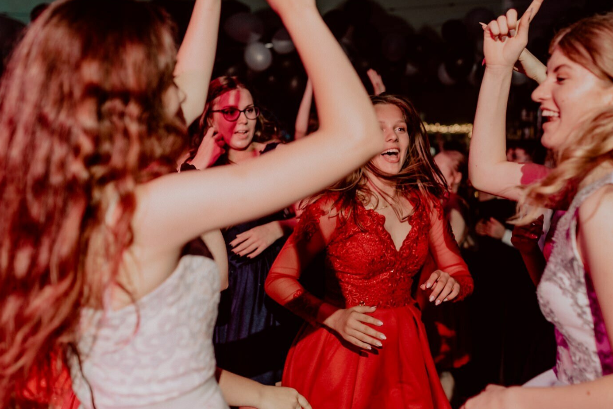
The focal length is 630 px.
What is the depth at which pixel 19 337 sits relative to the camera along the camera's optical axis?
3.68 ft

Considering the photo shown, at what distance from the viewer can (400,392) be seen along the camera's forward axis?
217 cm

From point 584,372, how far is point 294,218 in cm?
210

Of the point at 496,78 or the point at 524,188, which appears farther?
the point at 496,78

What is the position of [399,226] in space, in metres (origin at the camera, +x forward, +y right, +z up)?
(2.43, 0.36, -0.09)

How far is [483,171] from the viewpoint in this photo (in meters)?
1.69

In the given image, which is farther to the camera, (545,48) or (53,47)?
(545,48)

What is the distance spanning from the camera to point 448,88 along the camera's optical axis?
353 inches

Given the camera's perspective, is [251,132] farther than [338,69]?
Yes

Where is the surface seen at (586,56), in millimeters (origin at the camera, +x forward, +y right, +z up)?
(1268, 579, 306)

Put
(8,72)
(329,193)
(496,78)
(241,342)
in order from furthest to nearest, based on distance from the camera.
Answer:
(241,342)
(329,193)
(496,78)
(8,72)

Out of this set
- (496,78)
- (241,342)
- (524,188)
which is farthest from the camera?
(241,342)

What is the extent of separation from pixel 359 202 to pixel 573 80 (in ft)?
3.86

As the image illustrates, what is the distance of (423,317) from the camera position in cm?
326

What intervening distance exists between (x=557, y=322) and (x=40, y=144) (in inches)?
40.4

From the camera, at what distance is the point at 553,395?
1129 millimetres

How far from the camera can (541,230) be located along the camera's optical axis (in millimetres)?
1988

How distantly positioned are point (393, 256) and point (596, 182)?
47.4 inches

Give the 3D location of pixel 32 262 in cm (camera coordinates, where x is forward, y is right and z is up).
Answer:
(111, -46, -10)

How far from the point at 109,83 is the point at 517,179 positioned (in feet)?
3.61

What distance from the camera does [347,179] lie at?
240 cm

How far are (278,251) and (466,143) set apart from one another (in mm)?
5883

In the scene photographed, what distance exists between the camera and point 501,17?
63.5 inches
